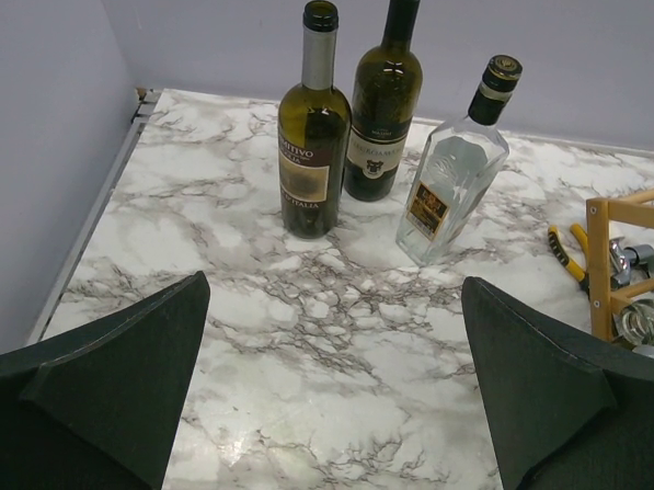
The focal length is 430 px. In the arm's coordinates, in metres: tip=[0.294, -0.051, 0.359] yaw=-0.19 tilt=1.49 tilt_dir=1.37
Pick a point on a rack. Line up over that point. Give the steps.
Rack: pixel (631, 209)
Where the gripper would land: (302, 447)
Gap right in the picture ≈ 0.296 m
Gap up in the picture ≈ 0.181 m
Picture right, in the arm's axes = (cos(yaw), sin(yaw)) = (cos(-0.19), sin(-0.19)) = (0.982, -0.189)
Picture up, in the arm's axes = (-sin(yaw), cos(yaw)) = (0.189, 0.982)
Move = gap right · picture right + gap up · picture up = 0.296 · (0.982, -0.189) + 0.181 · (0.189, 0.982) = (0.325, 0.122) m
Target = tip + move = (0.294, -0.051) + (0.325, 0.122) = (0.619, 0.071) m
Distance to move = √(0.325² + 0.122²) = 0.347 m
Already lined up (within 0.02 m)? 0.347 ≥ 0.02, so no
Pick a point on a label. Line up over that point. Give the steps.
Label: pixel (427, 213)
Where the gripper would land: (302, 447)
Gap right in the picture ≈ 0.121 m
Gap up in the picture ≈ 0.223 m
Picture right, in the arm's axes = (cos(yaw), sin(yaw)) = (cos(-0.19), sin(-0.19)) = (0.982, -0.189)
Picture up, in the arm's axes = (-sin(yaw), cos(yaw)) = (0.189, 0.982)
Move = gap right · picture right + gap up · picture up = 0.121 · (0.982, -0.189) + 0.223 · (0.189, 0.982) = (0.161, 0.196) m
Target = tip + move = (0.294, -0.051) + (0.161, 0.196) = (0.455, 0.145) m
Distance to move = √(0.161² + 0.196²) = 0.254 m
Already lined up (within 0.02 m)? 0.254 ≥ 0.02, so no
